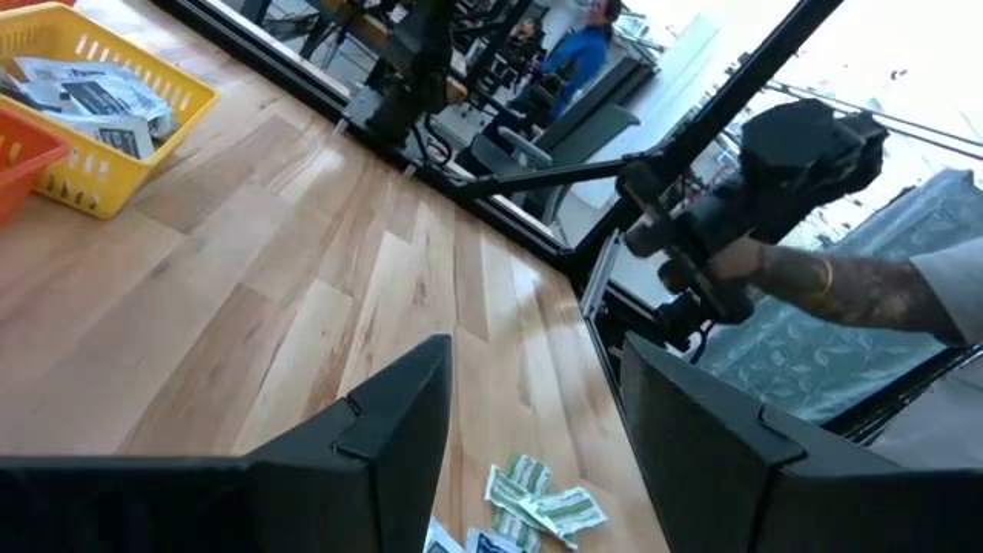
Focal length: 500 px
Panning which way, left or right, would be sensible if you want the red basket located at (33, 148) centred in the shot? Left.
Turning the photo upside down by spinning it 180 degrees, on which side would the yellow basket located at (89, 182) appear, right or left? Right.
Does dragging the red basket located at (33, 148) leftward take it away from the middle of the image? Yes.
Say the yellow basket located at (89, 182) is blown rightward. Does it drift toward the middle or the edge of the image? The middle.
